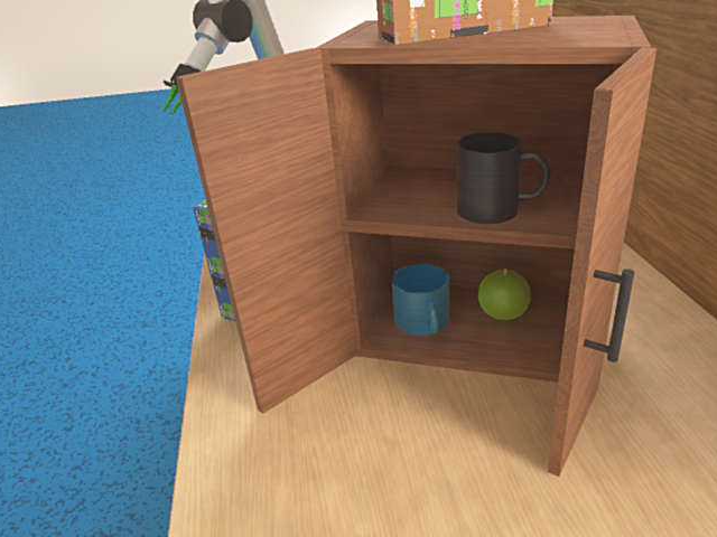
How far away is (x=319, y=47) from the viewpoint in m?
0.654

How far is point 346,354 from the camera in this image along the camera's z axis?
2.827 feet

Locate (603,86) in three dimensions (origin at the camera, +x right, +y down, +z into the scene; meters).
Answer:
(0.190, -0.141, 0.437)

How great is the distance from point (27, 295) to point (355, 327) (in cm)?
202.3

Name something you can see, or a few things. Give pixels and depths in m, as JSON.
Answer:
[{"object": "mug", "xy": [421, 305], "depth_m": 0.855}]

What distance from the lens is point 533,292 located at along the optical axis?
3.115ft

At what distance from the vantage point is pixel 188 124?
59.4 centimetres

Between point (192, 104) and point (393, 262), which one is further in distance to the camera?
point (393, 262)

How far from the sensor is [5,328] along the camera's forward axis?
220.7 centimetres

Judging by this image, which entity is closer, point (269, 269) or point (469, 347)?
point (269, 269)

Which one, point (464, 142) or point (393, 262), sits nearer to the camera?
point (464, 142)

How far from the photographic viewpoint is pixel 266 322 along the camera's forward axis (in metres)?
0.738

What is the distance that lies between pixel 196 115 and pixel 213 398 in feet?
1.372

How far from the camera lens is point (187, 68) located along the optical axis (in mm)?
1313

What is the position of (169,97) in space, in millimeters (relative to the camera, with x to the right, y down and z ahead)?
(-414, -376, 1308)

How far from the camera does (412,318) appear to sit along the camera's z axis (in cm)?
87.0

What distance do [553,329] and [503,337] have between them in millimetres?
80

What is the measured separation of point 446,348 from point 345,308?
0.163 metres
